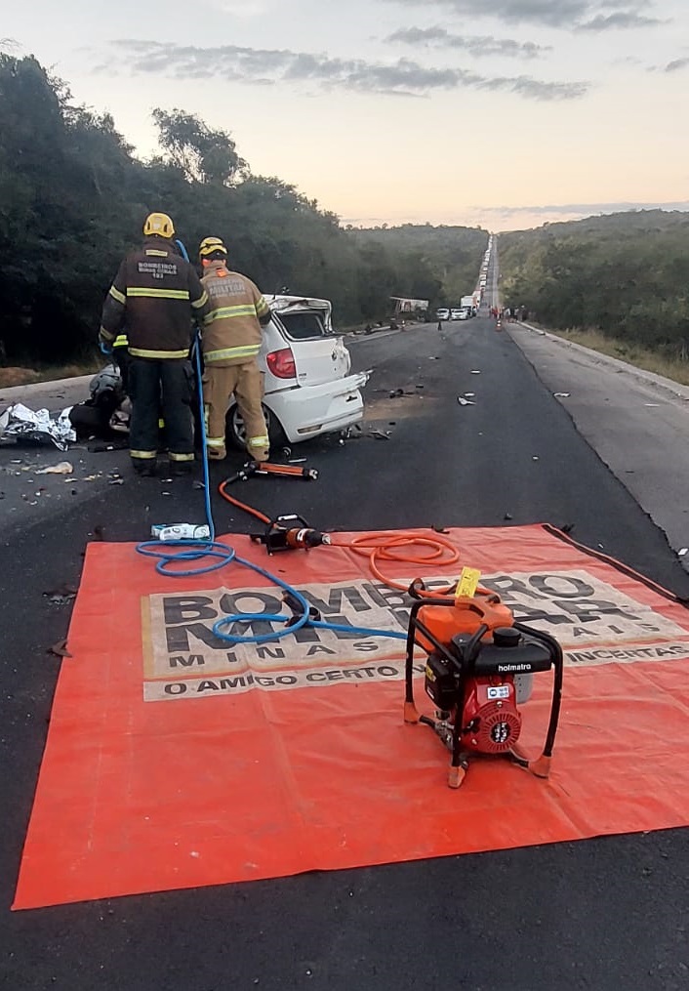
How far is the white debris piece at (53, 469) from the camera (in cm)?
790.2
